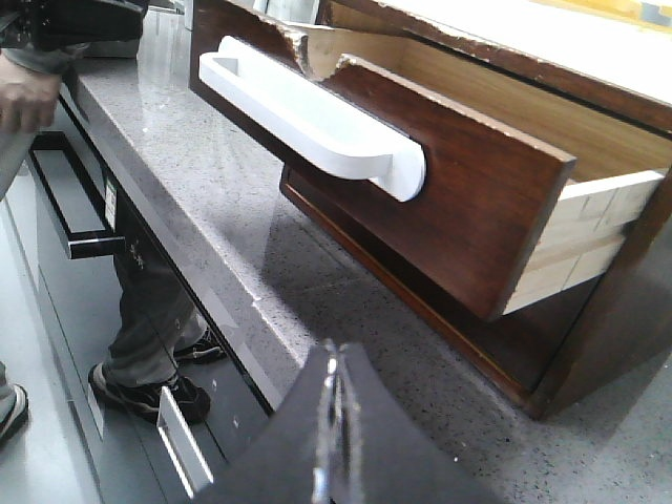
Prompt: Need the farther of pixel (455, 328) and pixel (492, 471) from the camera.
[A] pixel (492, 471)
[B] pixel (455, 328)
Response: [B]

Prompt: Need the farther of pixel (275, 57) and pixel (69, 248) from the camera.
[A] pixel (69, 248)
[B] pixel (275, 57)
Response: [A]

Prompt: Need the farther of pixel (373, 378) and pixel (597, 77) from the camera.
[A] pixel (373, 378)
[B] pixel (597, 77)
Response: [B]

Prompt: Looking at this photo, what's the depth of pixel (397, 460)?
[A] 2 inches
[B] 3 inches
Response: [B]

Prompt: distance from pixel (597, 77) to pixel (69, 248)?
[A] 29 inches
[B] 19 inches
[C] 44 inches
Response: [A]

